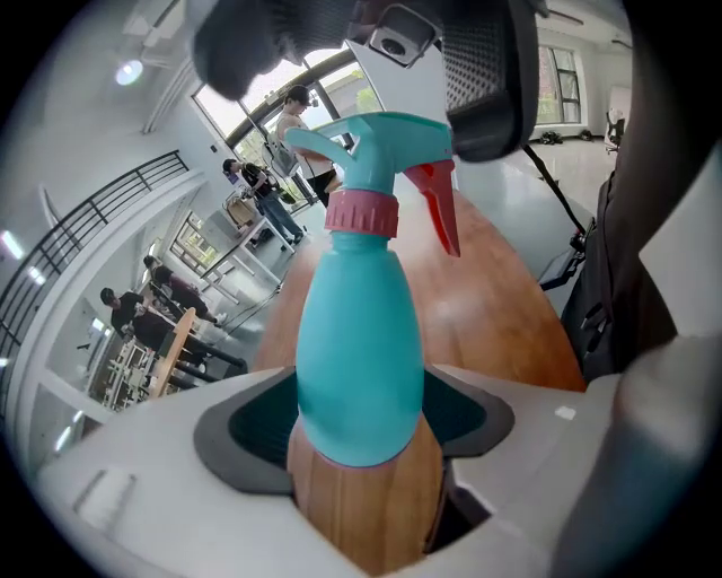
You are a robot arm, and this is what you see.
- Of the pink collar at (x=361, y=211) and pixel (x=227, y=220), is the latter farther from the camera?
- Yep.
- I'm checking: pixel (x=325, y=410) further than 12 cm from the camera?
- Nope.
